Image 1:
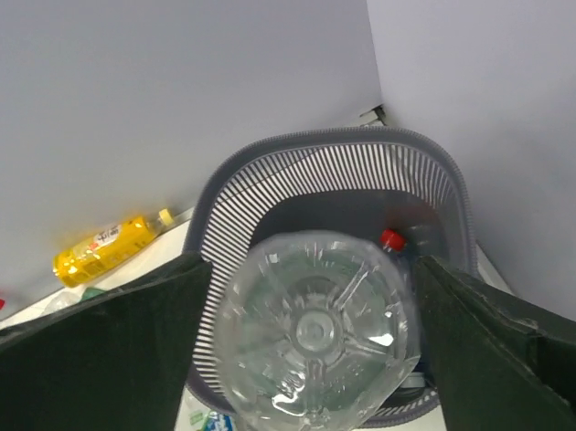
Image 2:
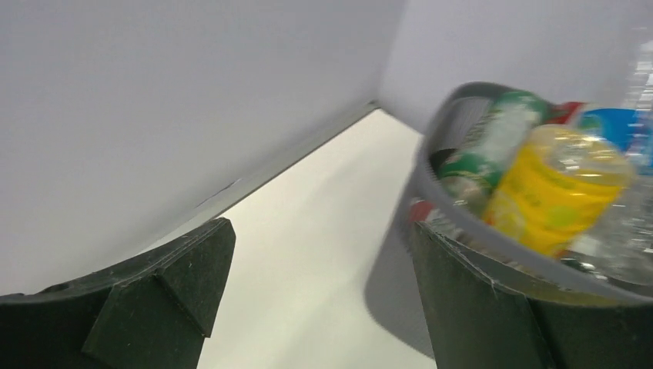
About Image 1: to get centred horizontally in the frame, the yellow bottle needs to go right.
